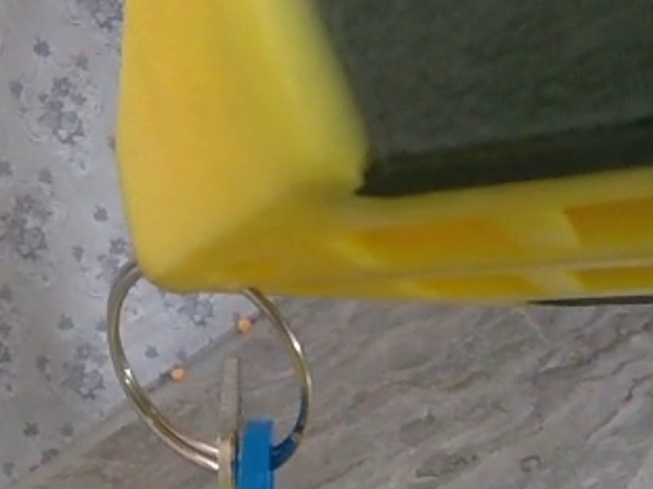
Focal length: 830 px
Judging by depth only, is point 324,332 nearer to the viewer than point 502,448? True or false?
false
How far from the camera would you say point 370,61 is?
4.0 centimeters
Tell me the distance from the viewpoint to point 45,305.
59.7 centimeters
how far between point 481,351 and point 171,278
57.0 centimeters
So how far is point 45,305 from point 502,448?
33.8 centimeters
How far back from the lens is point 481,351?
61.9 centimeters
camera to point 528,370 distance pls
59.3 centimeters
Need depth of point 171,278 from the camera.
6.9 centimeters
